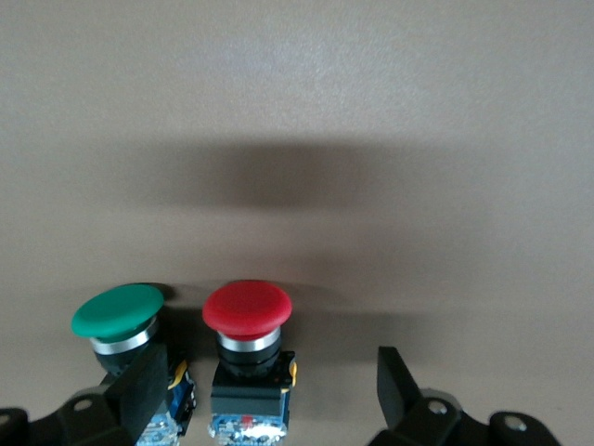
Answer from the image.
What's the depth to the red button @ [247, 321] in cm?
Roughly 15 cm.

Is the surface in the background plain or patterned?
Plain

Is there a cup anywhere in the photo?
No, there isn't.

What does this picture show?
Two mushroom-shaped push buttons, one green and one red, lie near black gripper fingers on a plain beige-grey surface.

